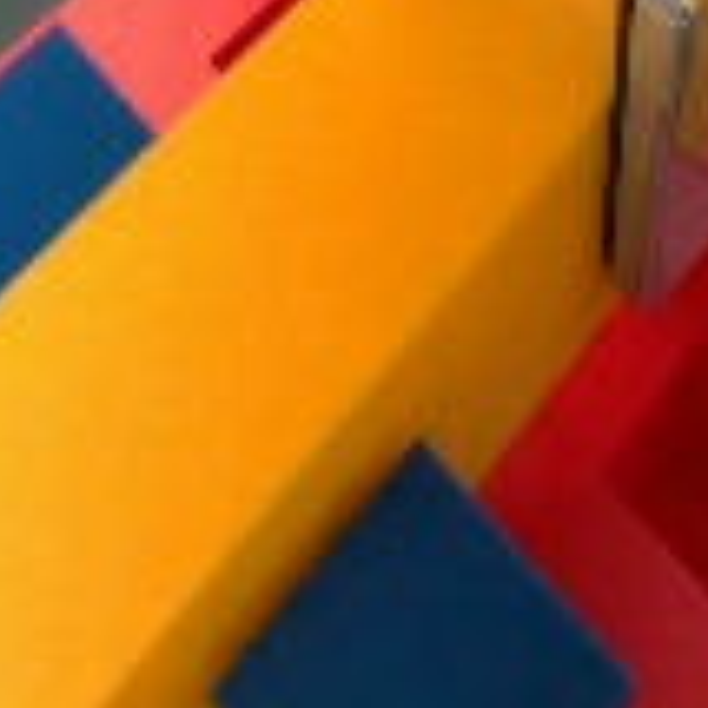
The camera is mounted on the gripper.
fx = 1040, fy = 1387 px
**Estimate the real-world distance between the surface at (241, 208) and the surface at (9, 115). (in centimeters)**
4.1cm

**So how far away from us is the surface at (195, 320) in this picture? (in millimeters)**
108mm

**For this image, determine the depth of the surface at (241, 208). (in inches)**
4.5in

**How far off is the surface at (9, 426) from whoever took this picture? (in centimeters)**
10.5cm

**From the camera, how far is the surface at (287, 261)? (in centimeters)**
11.0cm

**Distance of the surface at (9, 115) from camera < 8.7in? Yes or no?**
yes

